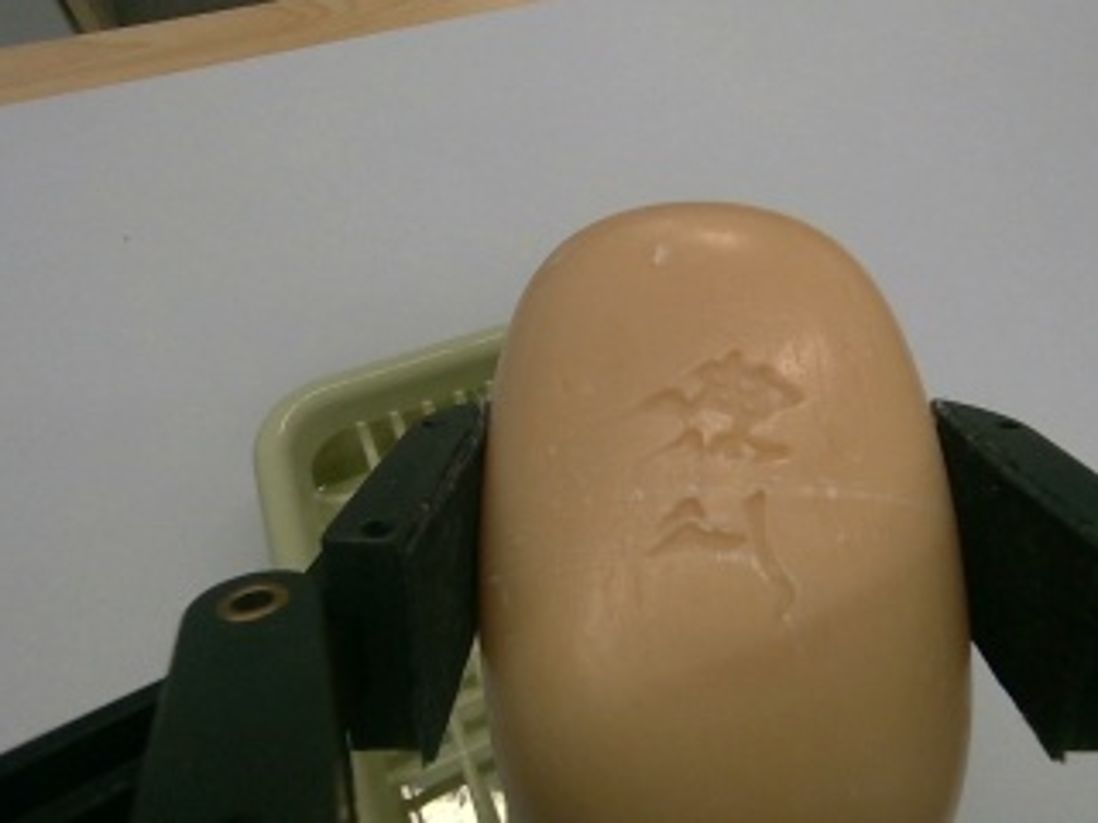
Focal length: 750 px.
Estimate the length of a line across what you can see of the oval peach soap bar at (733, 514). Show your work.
Actual span ≈ 5.1 cm
Opposite edges: (485, 514), (952, 514)
Span in pixels = 952 − 485 = 467 px
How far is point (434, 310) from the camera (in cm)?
24.1
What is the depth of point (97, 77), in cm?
29.2
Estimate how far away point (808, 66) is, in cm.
32.6
